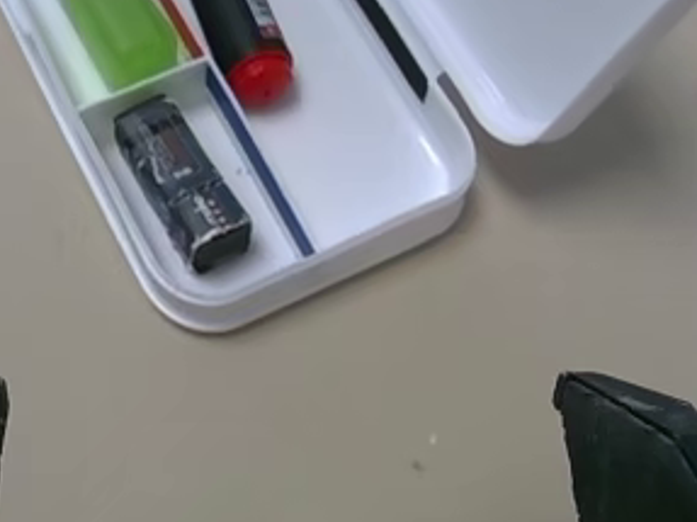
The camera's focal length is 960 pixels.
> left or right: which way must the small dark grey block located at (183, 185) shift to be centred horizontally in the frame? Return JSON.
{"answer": "right"}
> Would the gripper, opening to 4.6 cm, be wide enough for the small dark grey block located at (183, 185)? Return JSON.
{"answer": true}
